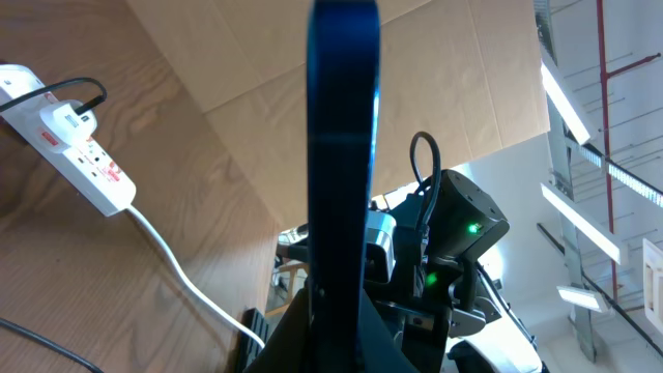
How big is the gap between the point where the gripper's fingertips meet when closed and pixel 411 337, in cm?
15.5

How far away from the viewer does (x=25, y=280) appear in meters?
0.339

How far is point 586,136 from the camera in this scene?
2928mm

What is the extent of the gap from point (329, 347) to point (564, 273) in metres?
5.029

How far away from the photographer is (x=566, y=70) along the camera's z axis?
2871mm

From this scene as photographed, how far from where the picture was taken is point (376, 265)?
0.189 m

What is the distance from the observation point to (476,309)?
0.305m

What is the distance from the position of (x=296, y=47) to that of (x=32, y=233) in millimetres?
591

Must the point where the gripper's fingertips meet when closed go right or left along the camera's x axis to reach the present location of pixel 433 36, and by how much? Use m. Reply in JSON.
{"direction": "right", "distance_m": 0.219}

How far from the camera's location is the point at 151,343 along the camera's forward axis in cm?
44.8

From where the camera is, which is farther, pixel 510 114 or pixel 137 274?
pixel 510 114

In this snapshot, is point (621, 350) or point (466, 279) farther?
point (621, 350)

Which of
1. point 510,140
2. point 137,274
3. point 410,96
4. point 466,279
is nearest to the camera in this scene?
point 466,279

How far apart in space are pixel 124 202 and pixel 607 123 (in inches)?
152.31

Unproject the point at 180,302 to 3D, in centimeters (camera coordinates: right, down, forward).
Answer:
(-24.0, 18.0, 52.5)

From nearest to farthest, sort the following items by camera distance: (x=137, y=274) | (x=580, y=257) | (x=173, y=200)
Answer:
1. (x=137, y=274)
2. (x=173, y=200)
3. (x=580, y=257)

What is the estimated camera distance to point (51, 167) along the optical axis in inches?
16.20

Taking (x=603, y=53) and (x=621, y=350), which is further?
(x=621, y=350)

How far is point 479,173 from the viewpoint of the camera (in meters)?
3.555

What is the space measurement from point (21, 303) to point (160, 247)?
0.205 meters

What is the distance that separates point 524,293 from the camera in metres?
4.279

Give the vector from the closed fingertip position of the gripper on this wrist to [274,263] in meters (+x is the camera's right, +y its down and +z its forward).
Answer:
(-0.159, 0.171, 0.807)

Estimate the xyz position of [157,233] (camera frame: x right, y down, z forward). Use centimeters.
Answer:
(-26.9, 7.1, 51.3)

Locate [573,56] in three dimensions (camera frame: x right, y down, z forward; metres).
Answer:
(2.021, -1.103, 2.808)

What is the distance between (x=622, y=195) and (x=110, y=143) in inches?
172.07

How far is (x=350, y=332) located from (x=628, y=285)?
506.0cm

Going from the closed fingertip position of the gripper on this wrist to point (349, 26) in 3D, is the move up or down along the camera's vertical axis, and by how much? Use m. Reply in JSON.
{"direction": "up", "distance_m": 0.056}
